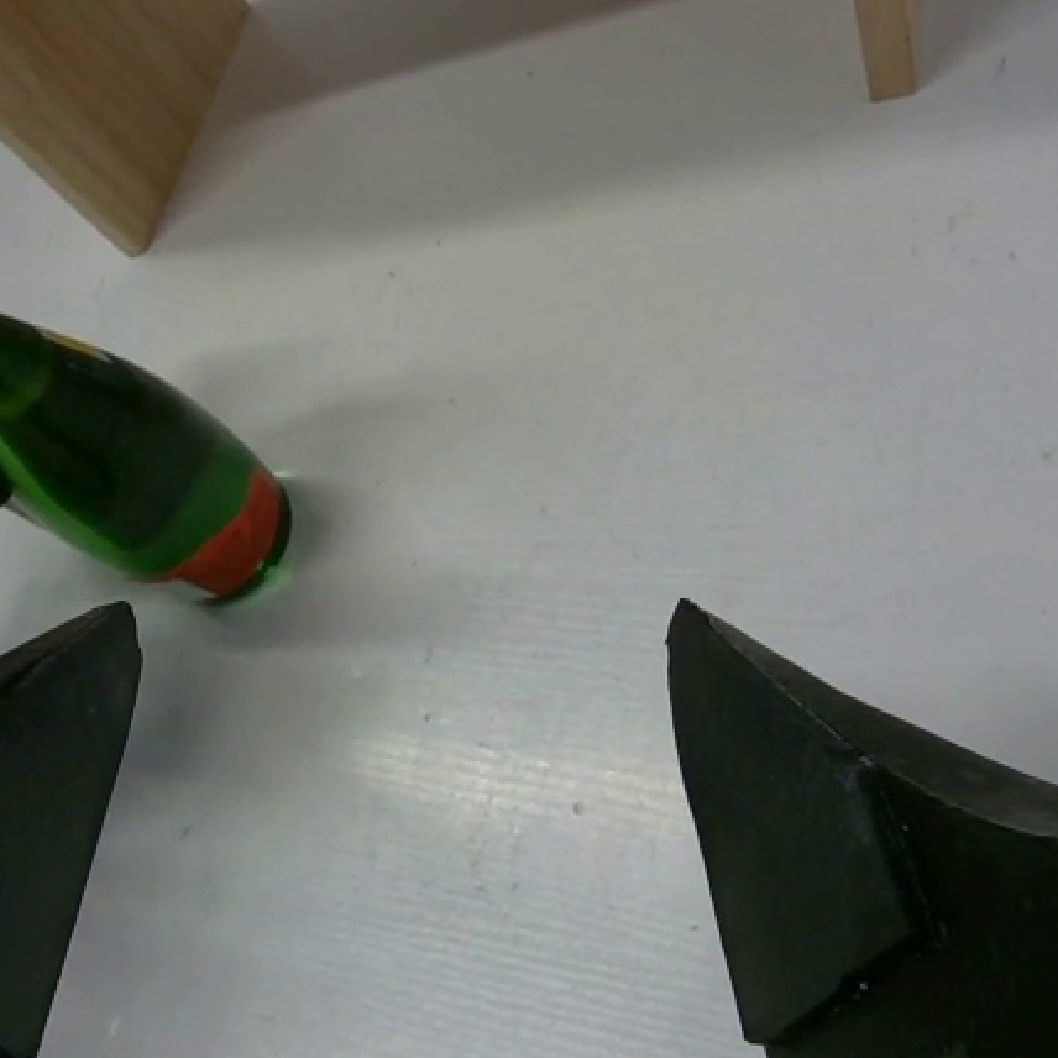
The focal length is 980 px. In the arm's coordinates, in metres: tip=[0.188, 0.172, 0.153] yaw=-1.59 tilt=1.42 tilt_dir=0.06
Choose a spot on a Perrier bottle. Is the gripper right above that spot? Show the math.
Perrier bottle: at (112, 458)
Going straight down, the gripper lands at: (690, 827)
Gap right in the image ≈ -0.149 m
Gap up in the image ≈ 0.114 m
Image right, in the arm's axes = (cos(yaw), sin(yaw)) = (cos(-1.59), sin(-1.59)) = (-0.019, -1.000)
Image up, in the arm's axes = (-sin(yaw), cos(yaw)) = (1.000, -0.019)
Move = gap right × image right + gap up × image up = -0.149 × (-0.019, -1.000) + 0.114 × (1.000, -0.019) = (0.117, 0.147) m
New position = tip + move = (0.188, 0.172) + (0.117, 0.147) = (0.305, 0.319) m
Distance to move = √(0.117² + 0.147²) = 0.188 m
Lined up (within 0.02 m)? 0.188 ≥ 0.02, so no
